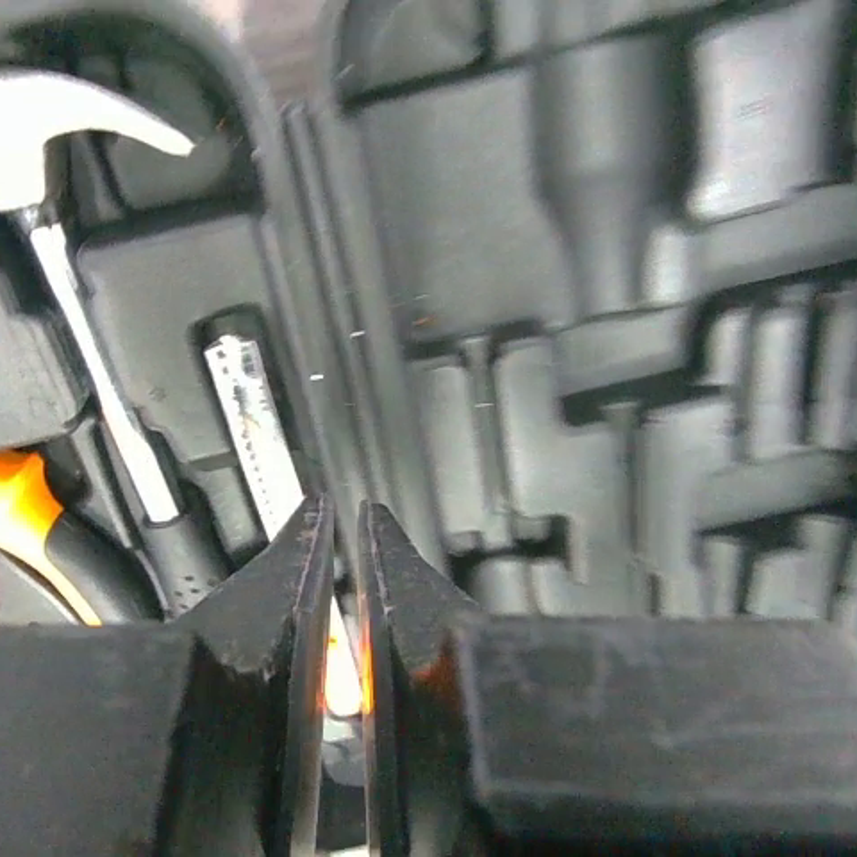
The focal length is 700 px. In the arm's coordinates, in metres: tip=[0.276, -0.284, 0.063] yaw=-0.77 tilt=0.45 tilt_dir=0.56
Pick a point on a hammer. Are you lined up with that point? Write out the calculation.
Hammer: pixel (33, 134)
Spot straight below the gripper: (333, 470)
Error right in the image ≈ -0.058 m
Error up in the image ≈ 0.073 m
Image right, in the arm's axes = (cos(yaw), sin(yaw)) = (cos(-0.77), sin(-0.77)) = (0.718, -0.696)
Image up, in the arm's axes = (-sin(yaw), cos(yaw)) = (0.696, 0.718)
Move = error right × image right + error up × image up = -0.058 × (0.718, -0.696) + 0.073 × (0.696, 0.718) = (0.009, 0.093) m
Target = tip + move = (0.276, -0.284) + (0.009, 0.093) = (0.285, -0.191) m
Length of the move = √(0.009² + 0.093²) = 0.093 m
Lined up (within 0.02 m)? 0.093 ≥ 0.02, so no
